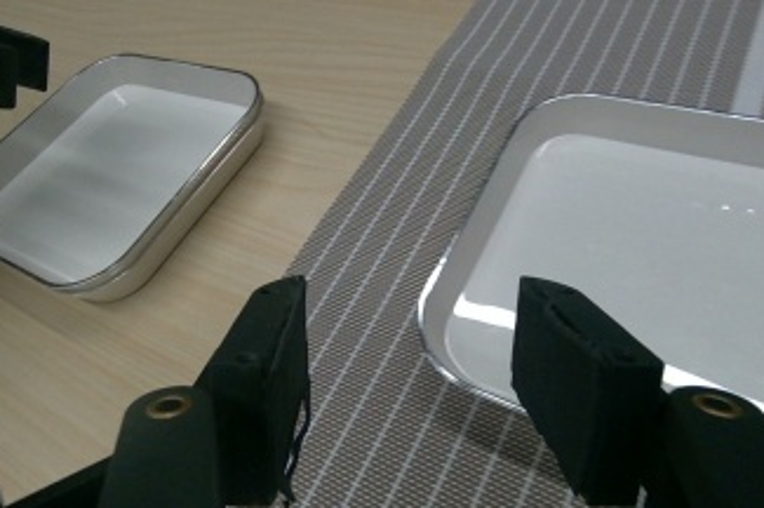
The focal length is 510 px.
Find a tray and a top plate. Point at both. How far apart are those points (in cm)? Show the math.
Tray: pixel (81, 201), depth ≈ 28.6 cm
Top plate: pixel (685, 210), depth ≈ 20.8 cm
Offset across the image ≈ 29.2 cm
Depth offset = 28.6 - 20.8 = 7.8 cm
Total distance = sqrt(offset across the image^2 + depth offset^2) = sqrt(29.2^2 + 7.8^2) = 30.2 cm
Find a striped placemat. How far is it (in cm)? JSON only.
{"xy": [429, 483], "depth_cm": 17.1}
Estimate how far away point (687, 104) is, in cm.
23.5
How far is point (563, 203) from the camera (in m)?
0.221
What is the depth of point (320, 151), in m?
0.273
